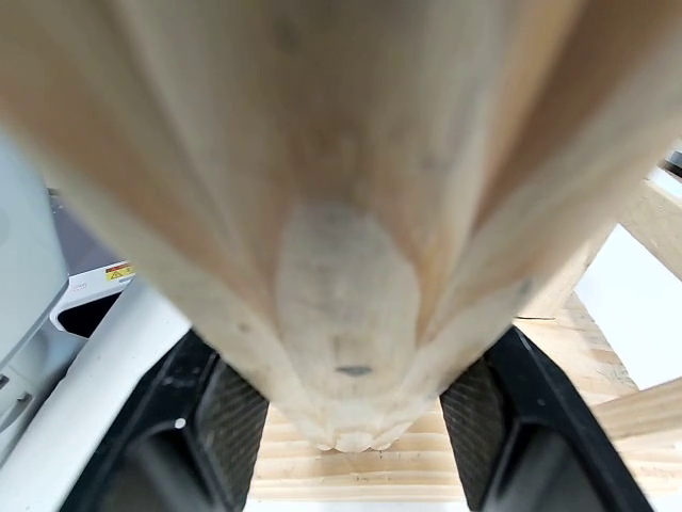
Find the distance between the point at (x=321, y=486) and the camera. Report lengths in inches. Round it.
6 inches

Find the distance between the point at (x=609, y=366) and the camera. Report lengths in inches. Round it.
9 inches

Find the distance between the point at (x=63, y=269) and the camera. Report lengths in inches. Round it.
9 inches

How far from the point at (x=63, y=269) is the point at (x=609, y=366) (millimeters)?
381 millimeters

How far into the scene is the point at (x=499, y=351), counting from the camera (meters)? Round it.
0.06 meters

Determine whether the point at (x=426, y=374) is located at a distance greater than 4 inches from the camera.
no

